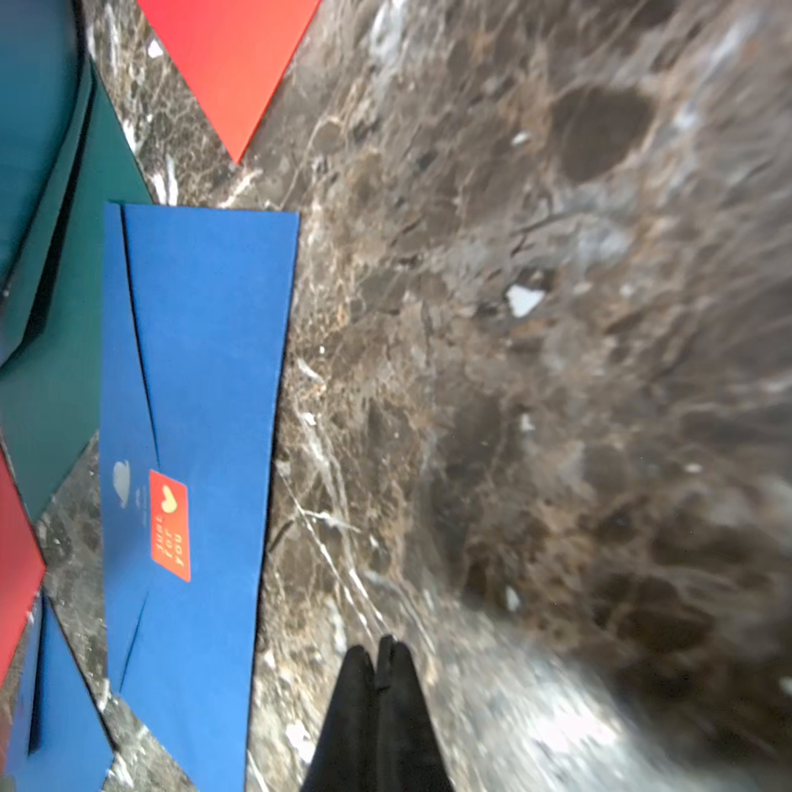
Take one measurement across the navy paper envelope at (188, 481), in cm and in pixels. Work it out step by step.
True size ≈ 21.8 cm
Opposite edges: (175, 759), (202, 208)
Size in pixels = √((202 - 175)² + (759 - 208)²) = 552 px
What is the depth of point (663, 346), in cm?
7.9
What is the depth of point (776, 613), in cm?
7.4
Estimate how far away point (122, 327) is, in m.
0.187
